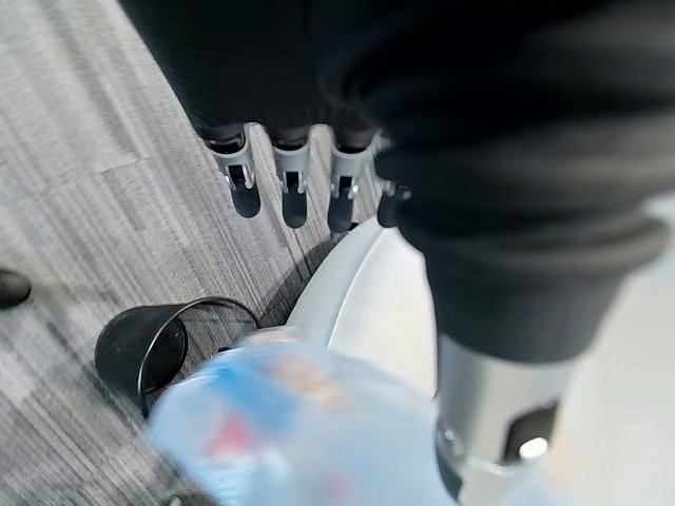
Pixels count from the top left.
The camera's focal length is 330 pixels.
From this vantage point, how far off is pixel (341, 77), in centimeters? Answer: Approximately 6.2 cm.
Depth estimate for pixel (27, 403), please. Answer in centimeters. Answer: Approximately 49.6 cm.
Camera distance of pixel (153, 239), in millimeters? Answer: Approximately 636 mm.
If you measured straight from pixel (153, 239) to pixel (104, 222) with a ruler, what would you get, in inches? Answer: Approximately 3.2 in.
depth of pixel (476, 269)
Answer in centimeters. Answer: Approximately 5.9 cm.
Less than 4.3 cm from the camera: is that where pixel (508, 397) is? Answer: No.
